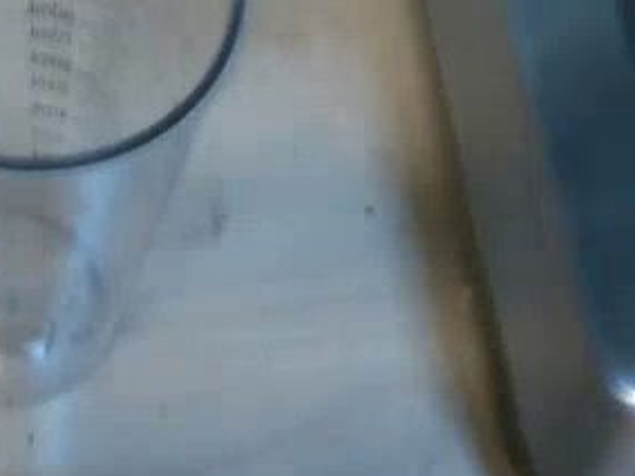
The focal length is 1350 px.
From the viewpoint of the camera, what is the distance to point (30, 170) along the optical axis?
0.147 meters

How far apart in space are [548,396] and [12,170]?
0.417 feet

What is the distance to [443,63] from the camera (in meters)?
0.275

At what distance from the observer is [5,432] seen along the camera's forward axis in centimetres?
24.9

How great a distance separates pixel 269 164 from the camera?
0.282m

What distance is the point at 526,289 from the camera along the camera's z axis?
24.7 centimetres

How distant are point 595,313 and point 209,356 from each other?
7.7 centimetres

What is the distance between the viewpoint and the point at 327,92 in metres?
0.291

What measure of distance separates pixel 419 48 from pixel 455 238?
0.044 metres

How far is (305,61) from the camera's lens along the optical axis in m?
0.293

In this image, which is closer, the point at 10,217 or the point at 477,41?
the point at 10,217

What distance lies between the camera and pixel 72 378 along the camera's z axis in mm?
248

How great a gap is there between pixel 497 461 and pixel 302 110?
0.273 ft

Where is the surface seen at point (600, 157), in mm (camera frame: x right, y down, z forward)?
(48, -13, 236)

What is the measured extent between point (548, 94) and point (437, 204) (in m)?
0.052

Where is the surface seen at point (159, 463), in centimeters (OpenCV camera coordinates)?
(-3.0, 4.3, 25.4)

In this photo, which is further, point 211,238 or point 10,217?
point 211,238

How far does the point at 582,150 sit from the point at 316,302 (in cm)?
6.4

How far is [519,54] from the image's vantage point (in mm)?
244

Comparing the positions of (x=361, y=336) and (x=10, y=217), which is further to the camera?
(x=361, y=336)

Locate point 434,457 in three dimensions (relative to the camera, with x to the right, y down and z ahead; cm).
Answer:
(2.3, 4.3, 26.6)
